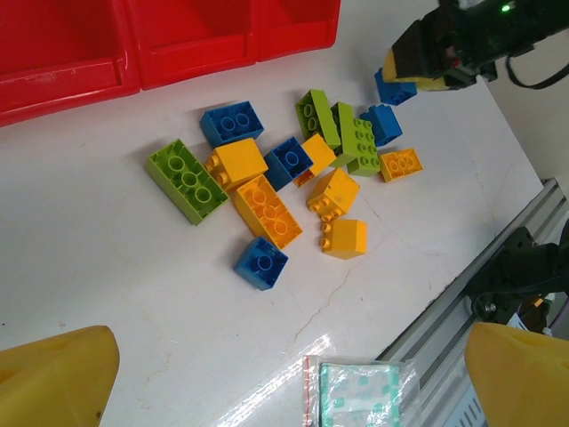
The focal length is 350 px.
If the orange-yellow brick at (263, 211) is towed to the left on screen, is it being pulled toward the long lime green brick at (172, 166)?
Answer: Yes.
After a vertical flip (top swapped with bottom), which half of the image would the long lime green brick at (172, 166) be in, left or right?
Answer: Left.
